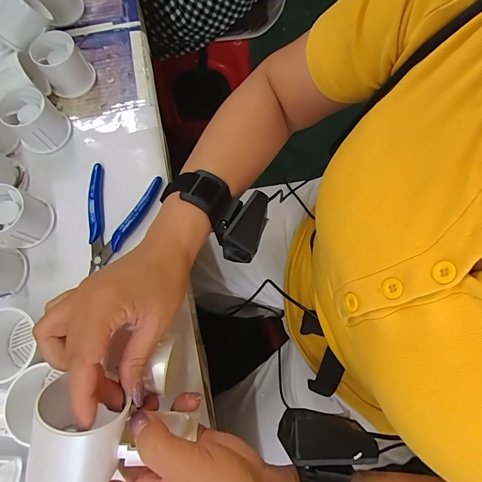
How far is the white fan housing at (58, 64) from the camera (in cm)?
37.1
